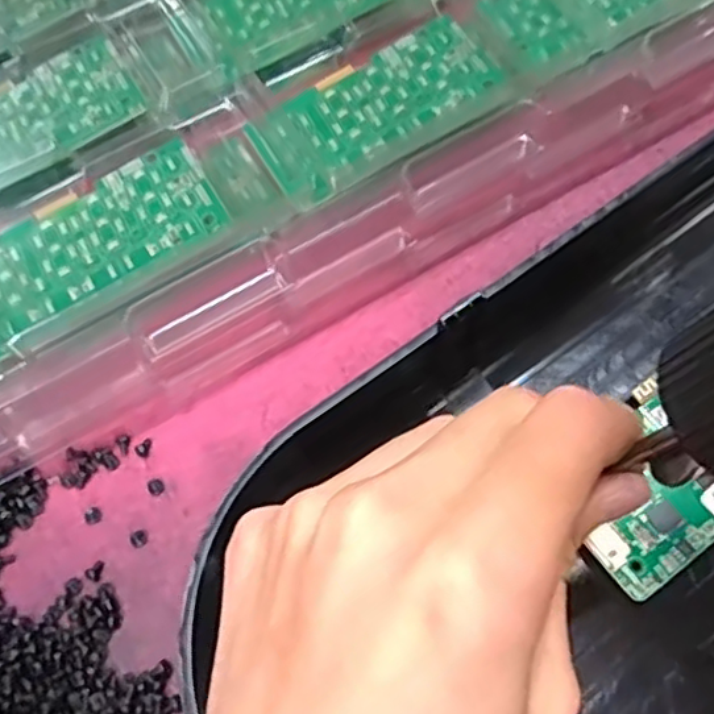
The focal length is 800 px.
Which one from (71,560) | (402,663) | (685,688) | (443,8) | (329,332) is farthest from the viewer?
(443,8)

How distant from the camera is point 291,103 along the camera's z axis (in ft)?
1.01

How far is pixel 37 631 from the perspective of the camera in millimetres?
245

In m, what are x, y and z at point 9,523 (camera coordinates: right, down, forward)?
(-0.114, 0.055, 0.262)

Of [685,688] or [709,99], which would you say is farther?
[709,99]

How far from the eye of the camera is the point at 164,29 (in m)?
0.32

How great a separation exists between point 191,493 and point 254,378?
0.04 meters

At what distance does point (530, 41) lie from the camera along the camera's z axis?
0.32 m

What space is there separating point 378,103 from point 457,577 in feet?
0.71

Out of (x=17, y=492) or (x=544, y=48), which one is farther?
(x=544, y=48)

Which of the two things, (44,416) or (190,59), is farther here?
(190,59)

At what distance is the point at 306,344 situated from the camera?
0.29 meters

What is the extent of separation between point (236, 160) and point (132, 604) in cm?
16.1

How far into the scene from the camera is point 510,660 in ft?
0.45

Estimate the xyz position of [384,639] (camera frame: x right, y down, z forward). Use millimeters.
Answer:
(5, 49, 140)

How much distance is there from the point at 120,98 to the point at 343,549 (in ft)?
0.76

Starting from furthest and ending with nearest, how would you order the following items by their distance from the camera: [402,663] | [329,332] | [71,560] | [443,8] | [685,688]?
1. [443,8]
2. [329,332]
3. [71,560]
4. [685,688]
5. [402,663]

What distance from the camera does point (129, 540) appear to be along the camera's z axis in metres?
0.26

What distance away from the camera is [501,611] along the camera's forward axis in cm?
13.5

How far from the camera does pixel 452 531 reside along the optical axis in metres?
0.14

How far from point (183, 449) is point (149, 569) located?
0.04 m

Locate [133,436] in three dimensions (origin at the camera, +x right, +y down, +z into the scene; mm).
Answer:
(-77, 27, 274)

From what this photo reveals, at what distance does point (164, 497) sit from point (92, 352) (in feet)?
0.18
